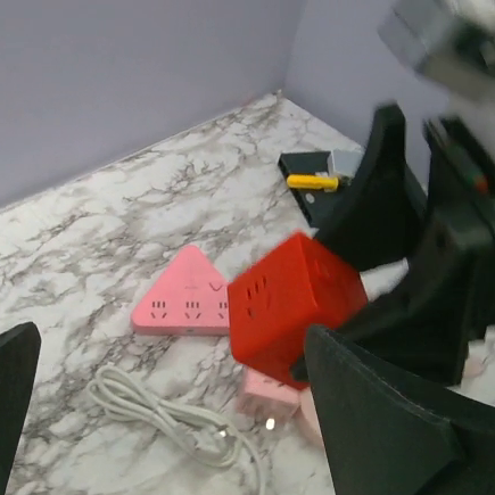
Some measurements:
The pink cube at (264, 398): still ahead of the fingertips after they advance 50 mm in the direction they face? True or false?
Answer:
True.
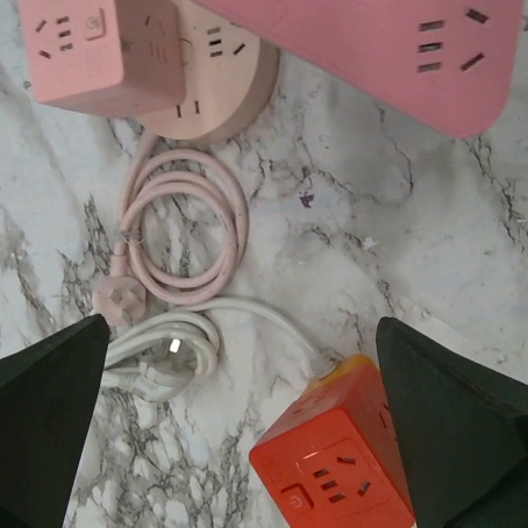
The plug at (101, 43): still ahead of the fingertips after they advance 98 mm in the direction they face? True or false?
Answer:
True.
